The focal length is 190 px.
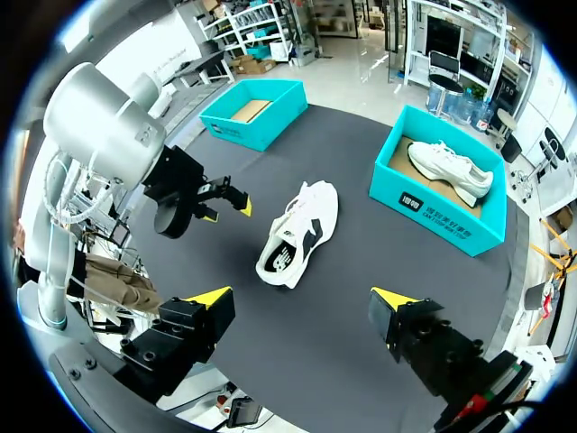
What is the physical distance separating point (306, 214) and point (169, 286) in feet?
1.780

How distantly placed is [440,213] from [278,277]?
0.389 meters

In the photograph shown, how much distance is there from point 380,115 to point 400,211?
5.731 feet

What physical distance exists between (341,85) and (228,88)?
1.583 meters

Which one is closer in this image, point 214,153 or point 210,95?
point 214,153

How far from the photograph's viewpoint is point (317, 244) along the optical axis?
1.493 ft

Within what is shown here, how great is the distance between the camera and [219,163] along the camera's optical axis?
0.675 m

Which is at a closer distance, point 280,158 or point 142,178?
point 142,178

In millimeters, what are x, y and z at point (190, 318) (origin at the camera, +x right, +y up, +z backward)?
(-47, -41, -62)

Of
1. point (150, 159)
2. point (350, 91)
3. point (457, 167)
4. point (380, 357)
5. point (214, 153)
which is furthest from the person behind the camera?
point (350, 91)

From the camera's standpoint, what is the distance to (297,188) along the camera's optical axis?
55.1cm

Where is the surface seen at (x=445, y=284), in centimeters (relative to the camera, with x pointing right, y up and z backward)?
(36.5, -16.0, -36.3)

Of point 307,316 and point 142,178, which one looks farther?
point 307,316

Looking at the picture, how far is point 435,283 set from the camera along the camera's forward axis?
371mm

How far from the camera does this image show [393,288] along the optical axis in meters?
0.396

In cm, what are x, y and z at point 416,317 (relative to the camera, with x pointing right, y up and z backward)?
(4.7, -4.0, -6.0)

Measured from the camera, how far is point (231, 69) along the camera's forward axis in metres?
2.938

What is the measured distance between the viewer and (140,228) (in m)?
0.672

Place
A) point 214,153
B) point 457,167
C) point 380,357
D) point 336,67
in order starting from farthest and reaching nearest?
1. point 336,67
2. point 214,153
3. point 457,167
4. point 380,357

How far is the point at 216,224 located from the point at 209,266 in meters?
0.138

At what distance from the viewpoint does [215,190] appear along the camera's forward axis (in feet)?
0.815

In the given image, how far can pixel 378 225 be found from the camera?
18.15 inches

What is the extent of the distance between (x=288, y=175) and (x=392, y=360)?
1.956ft
